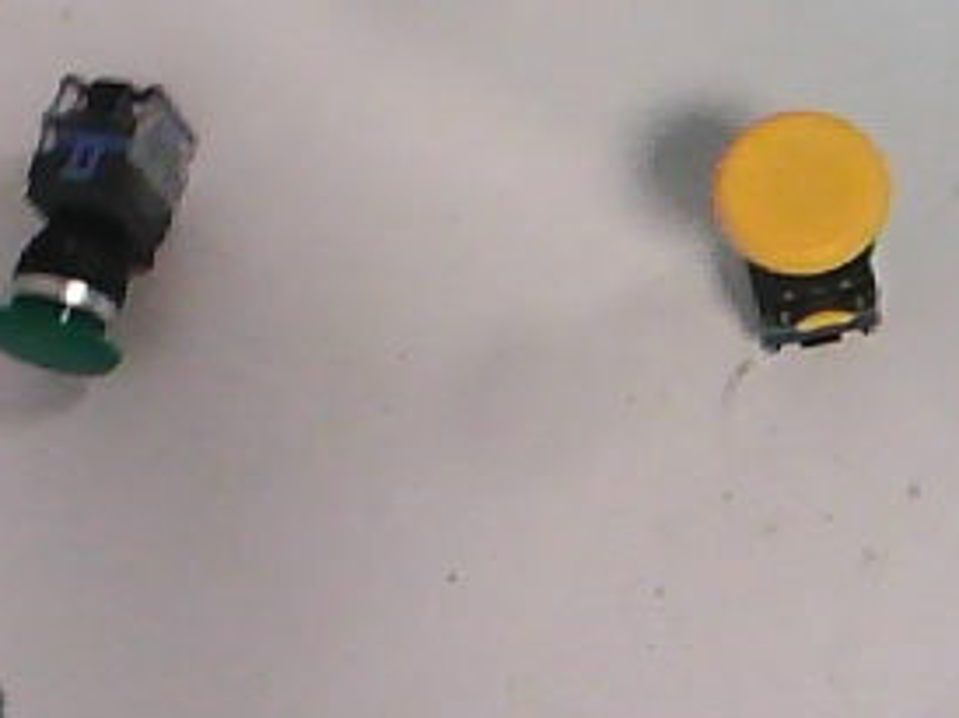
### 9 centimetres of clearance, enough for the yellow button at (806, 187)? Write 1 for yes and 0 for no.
1

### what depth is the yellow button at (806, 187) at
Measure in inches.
It's about 15.0 inches away.

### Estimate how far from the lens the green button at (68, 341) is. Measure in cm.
Estimated at 44.2 centimetres.

